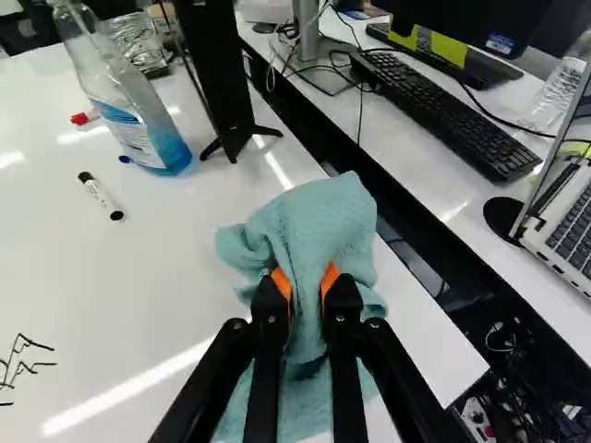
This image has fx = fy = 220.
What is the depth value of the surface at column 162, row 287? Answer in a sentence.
The estimated depth of the surface at column 162, row 287 from the camera is 10.5 inches.

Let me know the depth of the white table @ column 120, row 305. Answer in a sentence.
The camera is separated from the white table @ column 120, row 305 by 10.0 inches.

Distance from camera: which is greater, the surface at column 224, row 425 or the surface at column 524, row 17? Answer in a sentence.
As for the surface at column 224, row 425 and the surface at column 524, row 17, the farther away is the surface at column 524, row 17.

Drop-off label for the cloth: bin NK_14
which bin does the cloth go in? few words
Bin NK_14

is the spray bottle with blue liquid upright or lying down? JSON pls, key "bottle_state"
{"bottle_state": "upright"}

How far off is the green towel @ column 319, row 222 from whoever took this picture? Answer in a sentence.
The camera is separated from the green towel @ column 319, row 222 by 5.5 inches.

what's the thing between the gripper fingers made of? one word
Fabric

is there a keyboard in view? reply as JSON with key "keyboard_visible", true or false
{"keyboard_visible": true}

